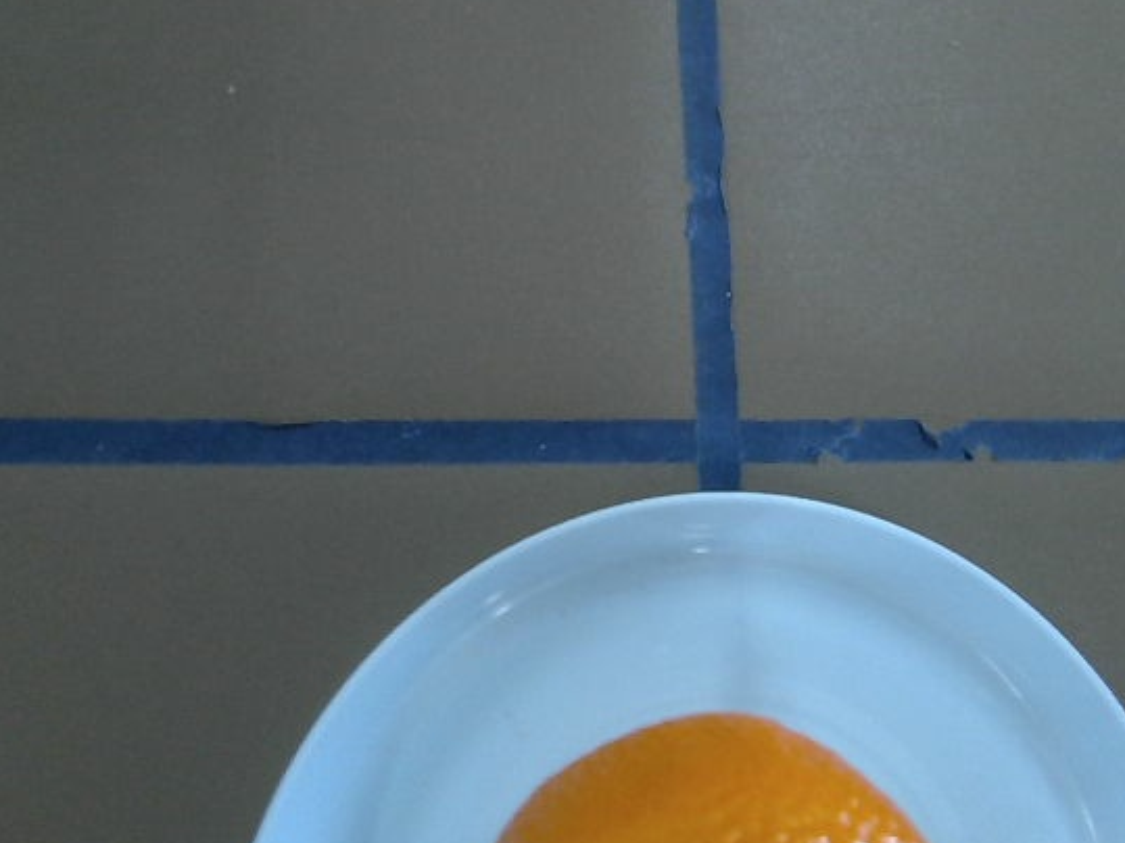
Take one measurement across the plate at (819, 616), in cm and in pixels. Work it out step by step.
True size ≈ 15.7 cm
Edges: (334, 700), (1115, 700)
Size in the image = 1115 - 334 = 781 px
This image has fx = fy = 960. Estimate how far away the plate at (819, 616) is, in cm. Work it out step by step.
Distance = focal length × true size / size in the image = 960 × 15.7 / 781 = 19.3 cm
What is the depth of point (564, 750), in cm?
19.6
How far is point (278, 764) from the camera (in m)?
0.20
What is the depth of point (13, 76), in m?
0.21
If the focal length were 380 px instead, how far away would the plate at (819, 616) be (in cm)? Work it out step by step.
Distance = focal length × true size / size in the image = 380 × 15.7 / 781 = 7.6 cm
